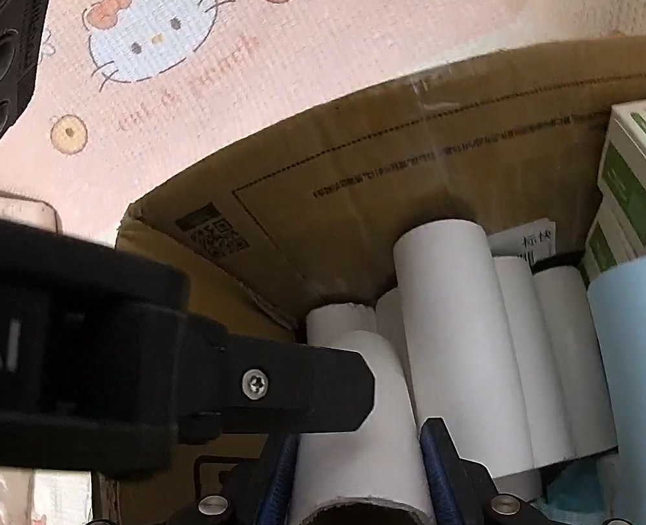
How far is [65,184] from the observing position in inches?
21.51

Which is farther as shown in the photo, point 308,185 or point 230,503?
point 308,185

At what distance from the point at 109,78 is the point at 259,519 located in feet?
1.848

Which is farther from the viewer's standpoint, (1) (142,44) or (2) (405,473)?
(1) (142,44)

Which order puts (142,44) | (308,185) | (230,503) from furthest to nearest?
1. (142,44)
2. (308,185)
3. (230,503)

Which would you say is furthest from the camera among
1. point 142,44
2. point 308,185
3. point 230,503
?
point 142,44

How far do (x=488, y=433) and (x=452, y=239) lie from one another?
82 millimetres

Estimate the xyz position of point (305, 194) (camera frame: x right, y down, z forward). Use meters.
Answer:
(-0.007, -0.028, 0.163)

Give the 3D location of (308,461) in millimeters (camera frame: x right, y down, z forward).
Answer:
(-5, 55, 101)

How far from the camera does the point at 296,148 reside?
149 millimetres

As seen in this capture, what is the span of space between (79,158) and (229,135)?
9.59 inches

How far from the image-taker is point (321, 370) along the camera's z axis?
0.087 meters

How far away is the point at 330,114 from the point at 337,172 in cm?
2.5

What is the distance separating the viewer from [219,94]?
502 mm

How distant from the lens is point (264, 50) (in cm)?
46.6

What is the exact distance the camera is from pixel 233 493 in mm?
84

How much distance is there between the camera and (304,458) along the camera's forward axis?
10.3 cm

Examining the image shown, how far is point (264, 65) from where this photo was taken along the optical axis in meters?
0.482

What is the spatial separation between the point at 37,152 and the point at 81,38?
0.204 meters

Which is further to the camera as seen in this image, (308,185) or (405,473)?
(308,185)

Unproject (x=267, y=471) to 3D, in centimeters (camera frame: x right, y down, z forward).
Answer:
(-1.5, 5.3, 9.2)

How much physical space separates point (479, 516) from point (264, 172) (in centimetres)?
13.8

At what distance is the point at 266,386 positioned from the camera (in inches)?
2.99
